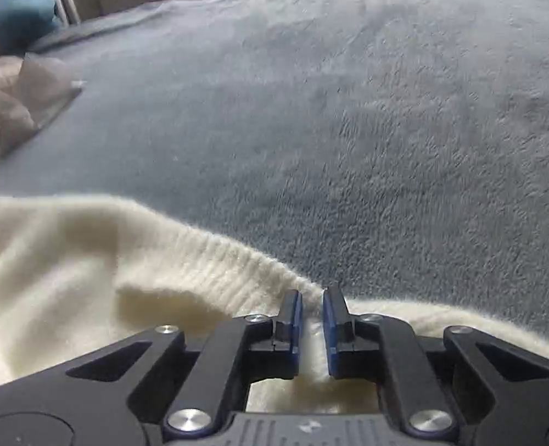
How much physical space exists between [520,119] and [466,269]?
144 millimetres

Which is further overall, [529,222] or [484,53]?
[484,53]

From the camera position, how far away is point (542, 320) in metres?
0.14

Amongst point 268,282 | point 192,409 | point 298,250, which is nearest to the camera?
point 192,409

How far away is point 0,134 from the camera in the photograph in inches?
14.50

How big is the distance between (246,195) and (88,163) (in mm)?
166

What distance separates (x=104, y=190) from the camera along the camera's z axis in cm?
28.5

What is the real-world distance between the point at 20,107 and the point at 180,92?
19.7 centimetres

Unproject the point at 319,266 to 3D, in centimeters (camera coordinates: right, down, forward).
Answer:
(2.1, 2.1, 19.6)

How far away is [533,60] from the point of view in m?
0.30

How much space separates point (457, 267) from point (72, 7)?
5.412 feet

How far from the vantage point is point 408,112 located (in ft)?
0.90

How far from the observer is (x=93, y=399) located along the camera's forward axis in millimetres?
62

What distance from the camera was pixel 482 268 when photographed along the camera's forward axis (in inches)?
6.77

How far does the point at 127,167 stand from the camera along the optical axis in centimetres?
30.1

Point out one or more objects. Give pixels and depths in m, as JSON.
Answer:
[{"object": "grey-blue plush bed cover", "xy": [440, 128], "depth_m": 0.253}]

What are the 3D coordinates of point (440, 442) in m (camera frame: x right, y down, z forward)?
(0.024, 0.034, 0.052)

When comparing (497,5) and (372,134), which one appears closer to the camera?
(372,134)
